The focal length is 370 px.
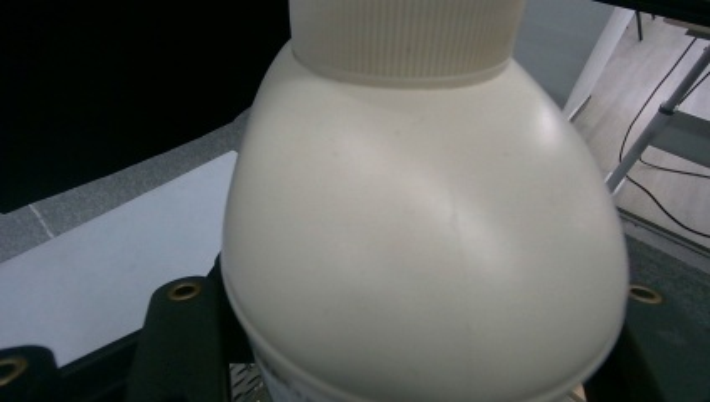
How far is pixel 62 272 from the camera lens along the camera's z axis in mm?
336

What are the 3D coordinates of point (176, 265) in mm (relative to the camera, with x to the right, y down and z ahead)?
(-171, 63, 349)

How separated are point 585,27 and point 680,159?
0.96 metres

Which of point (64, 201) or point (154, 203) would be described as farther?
point (64, 201)

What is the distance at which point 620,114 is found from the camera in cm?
194.6

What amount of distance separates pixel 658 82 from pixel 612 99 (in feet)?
1.69

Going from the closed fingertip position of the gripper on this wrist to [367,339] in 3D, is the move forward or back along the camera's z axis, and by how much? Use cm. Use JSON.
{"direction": "back", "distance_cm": 5.8}

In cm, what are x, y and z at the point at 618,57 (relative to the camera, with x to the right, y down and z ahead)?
(184.7, -99.7, 252.3)

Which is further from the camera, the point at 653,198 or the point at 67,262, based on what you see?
the point at 653,198

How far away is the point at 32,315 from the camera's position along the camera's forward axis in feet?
1.00

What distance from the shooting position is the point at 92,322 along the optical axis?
304 millimetres

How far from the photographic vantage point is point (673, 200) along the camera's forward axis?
1.47 meters

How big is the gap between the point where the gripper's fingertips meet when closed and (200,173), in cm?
39.2

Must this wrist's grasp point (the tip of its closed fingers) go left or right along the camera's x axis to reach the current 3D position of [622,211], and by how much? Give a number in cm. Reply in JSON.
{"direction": "right", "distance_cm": 102.6}

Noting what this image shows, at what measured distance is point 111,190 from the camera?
1.25 metres

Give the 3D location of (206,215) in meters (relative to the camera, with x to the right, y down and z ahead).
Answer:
(-0.162, 0.016, 0.399)

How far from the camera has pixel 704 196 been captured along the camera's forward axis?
149.7 cm

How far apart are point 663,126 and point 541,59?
1.502ft

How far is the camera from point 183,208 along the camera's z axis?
0.40m

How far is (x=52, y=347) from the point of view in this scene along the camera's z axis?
0.941ft

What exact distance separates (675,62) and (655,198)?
174.2 centimetres

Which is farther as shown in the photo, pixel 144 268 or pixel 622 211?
pixel 622 211

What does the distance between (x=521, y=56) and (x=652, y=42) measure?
2311mm

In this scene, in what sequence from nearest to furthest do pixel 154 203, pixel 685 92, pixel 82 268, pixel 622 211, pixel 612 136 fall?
pixel 82 268 < pixel 154 203 < pixel 685 92 < pixel 622 211 < pixel 612 136

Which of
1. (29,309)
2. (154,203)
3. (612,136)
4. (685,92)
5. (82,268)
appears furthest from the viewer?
(612,136)

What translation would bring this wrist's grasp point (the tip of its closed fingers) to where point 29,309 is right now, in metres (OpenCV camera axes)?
(-0.286, 0.086, 0.197)

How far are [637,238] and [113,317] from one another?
62.16 inches
